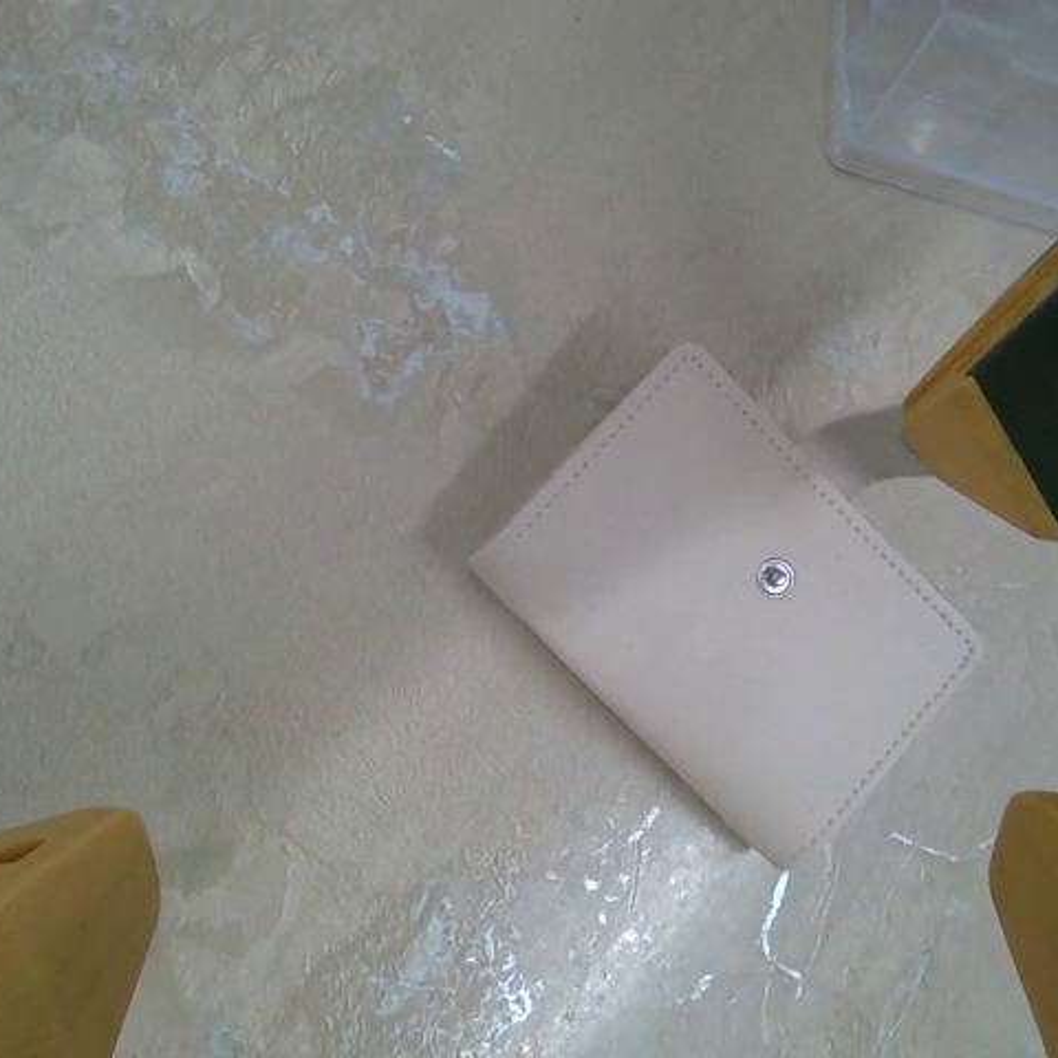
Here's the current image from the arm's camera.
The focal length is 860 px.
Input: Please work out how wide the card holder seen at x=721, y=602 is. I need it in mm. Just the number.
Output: 72
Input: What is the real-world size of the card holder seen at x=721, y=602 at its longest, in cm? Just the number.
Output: 10.4
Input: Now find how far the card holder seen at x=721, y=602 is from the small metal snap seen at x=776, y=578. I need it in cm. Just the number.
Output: 1.4
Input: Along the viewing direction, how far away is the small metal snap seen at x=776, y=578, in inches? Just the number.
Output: 7.7
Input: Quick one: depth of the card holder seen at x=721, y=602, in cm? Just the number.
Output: 19.4
